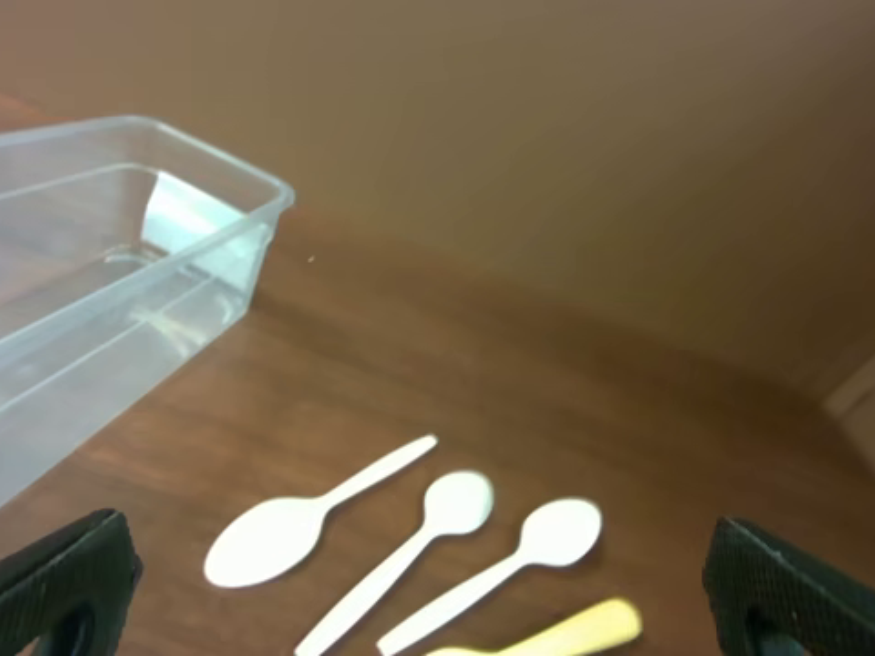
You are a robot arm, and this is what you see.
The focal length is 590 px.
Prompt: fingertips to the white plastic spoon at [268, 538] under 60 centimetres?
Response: Yes.

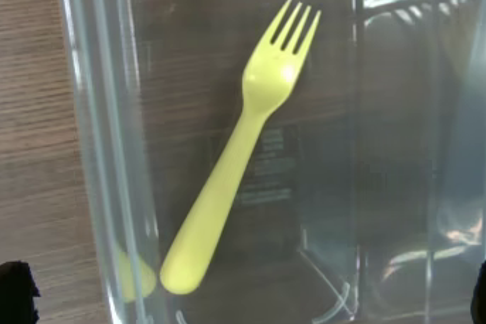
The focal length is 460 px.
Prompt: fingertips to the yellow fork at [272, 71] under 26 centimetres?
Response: Yes.

